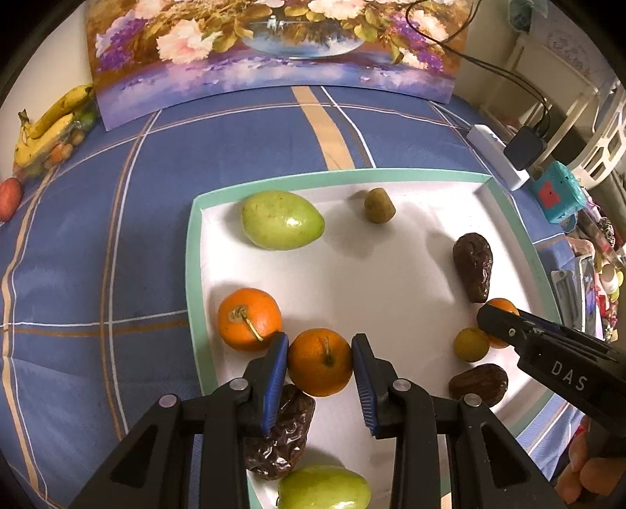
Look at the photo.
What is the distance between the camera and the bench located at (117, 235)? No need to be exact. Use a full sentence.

The depth of the bench located at (117, 235) is 0.15 m.

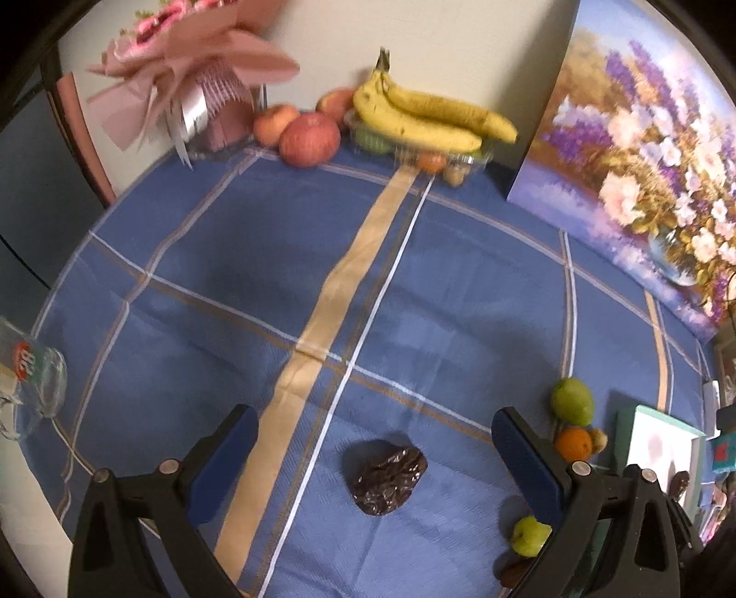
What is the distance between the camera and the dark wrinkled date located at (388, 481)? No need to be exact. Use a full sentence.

The depth of the dark wrinkled date located at (388, 481) is 0.16 m.

